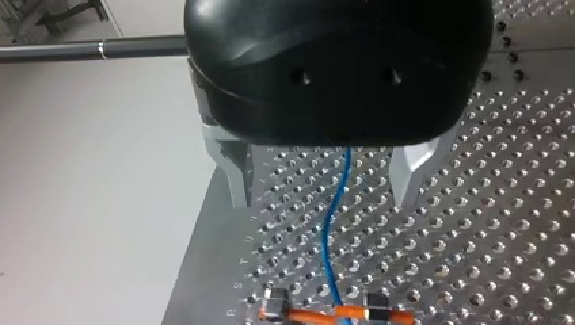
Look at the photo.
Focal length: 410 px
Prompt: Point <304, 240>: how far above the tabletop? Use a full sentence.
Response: Relative to the tabletop, the height of point <304, 240> is 0.0 inches.

